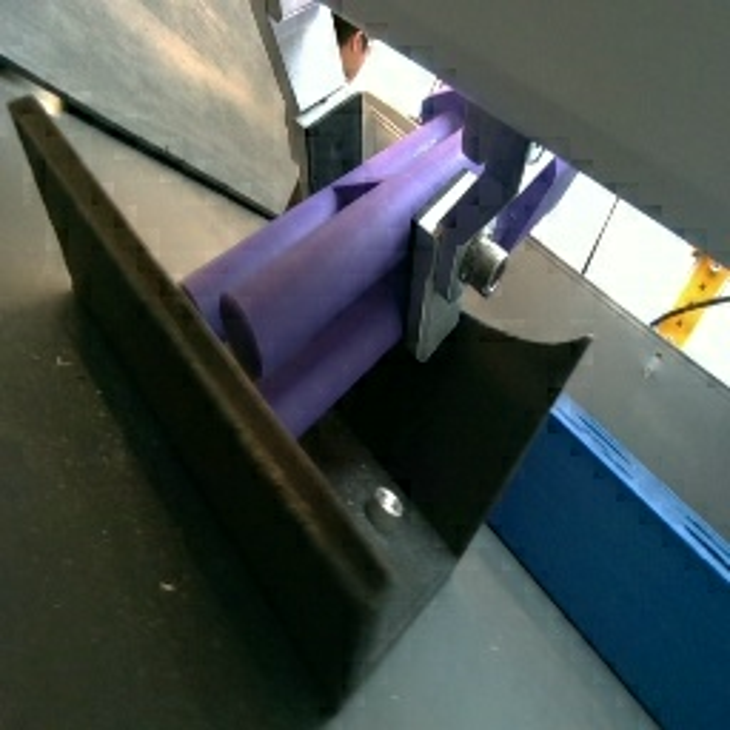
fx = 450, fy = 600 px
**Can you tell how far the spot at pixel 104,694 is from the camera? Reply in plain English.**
6.6 cm from the camera.

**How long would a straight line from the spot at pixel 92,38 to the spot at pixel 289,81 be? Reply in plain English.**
approx 22.8 cm

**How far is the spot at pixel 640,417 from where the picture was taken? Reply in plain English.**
It's 49.2 cm away.

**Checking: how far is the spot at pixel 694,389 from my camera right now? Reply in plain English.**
The spot at pixel 694,389 sits about 48.0 cm away.

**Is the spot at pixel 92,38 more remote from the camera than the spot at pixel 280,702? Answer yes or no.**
Yes

